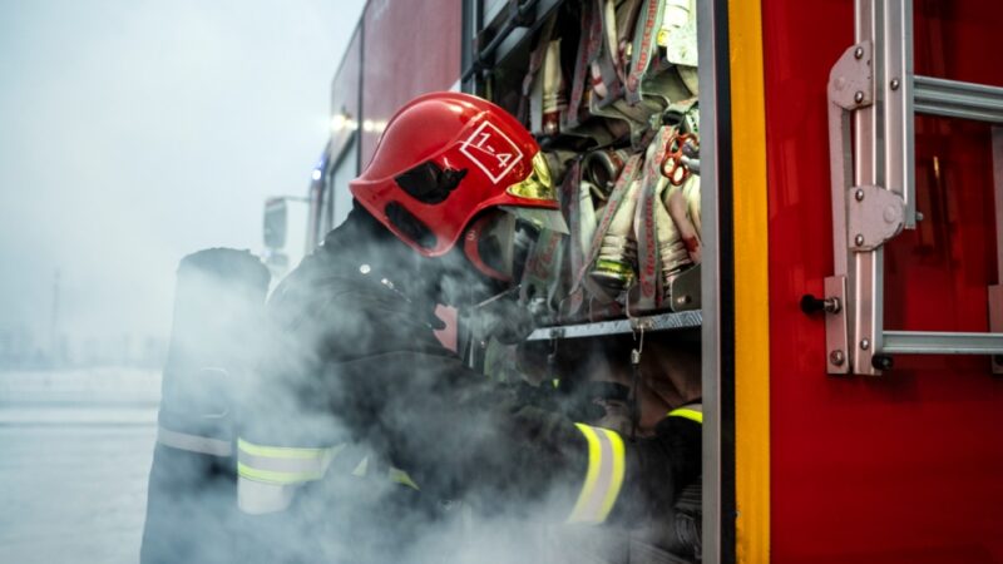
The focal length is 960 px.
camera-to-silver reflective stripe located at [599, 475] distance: 126 cm
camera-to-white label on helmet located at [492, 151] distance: 152 cm
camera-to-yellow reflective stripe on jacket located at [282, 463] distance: 132 cm
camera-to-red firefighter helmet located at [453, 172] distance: 150 cm
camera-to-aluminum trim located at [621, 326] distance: 161 cm
